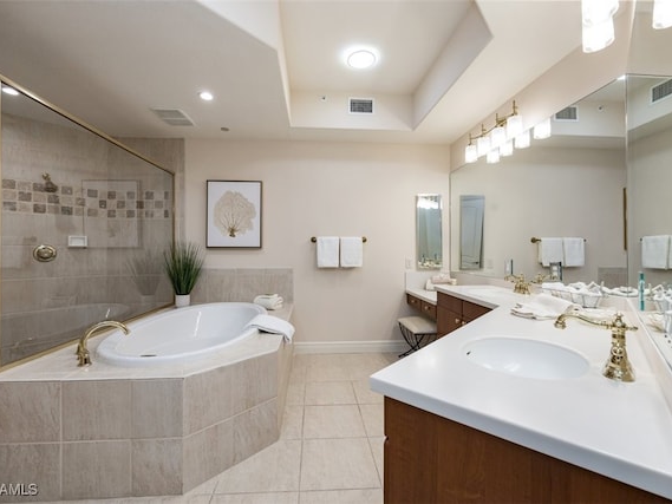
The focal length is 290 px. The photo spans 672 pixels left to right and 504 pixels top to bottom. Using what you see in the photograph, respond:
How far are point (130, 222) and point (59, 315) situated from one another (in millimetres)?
1017

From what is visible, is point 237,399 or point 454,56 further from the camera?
point 454,56

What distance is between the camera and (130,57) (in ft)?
5.74

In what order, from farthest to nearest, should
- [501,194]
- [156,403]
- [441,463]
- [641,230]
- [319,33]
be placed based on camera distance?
[501,194], [319,33], [156,403], [641,230], [441,463]

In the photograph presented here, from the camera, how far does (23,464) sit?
131 cm

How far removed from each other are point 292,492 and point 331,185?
2.58 meters

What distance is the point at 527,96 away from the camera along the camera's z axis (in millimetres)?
2128

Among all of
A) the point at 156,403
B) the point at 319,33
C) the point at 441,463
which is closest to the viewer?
the point at 441,463

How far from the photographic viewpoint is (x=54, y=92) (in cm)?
214

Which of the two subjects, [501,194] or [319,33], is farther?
[501,194]

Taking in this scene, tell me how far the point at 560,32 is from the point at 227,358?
8.43 feet

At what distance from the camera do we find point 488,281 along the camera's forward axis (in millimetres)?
2659

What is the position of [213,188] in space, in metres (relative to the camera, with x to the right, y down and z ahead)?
(-1.29, -0.67, 3.04)

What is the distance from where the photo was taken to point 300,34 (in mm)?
2004

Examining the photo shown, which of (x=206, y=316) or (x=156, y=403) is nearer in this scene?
(x=156, y=403)

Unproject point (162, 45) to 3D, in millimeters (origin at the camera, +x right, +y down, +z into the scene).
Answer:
(-992, -1180, 1654)

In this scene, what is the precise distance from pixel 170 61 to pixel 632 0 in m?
2.47

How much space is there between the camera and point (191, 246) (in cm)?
304

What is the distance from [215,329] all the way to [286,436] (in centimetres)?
137

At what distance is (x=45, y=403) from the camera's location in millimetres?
1314

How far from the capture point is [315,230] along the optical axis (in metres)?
3.15

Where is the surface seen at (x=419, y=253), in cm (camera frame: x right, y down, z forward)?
(93, 1, 322)

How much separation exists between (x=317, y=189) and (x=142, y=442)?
2479 mm
